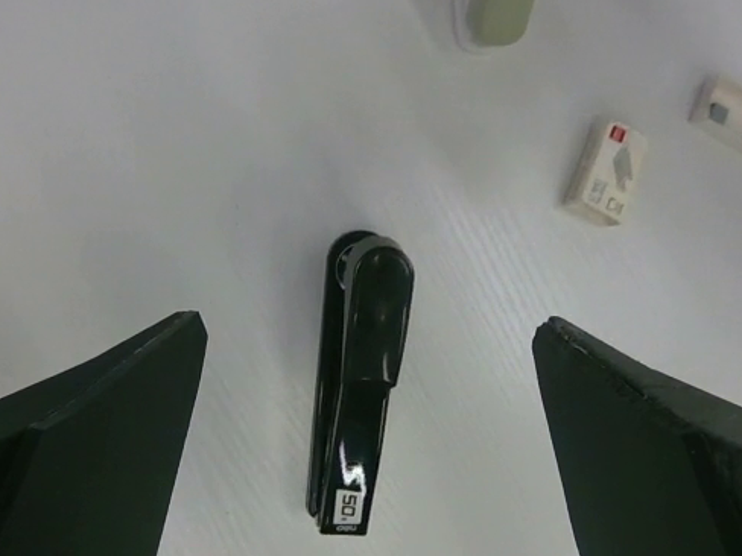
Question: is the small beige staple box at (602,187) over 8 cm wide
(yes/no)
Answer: No

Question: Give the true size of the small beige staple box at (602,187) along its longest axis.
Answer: 5.7 cm end to end.

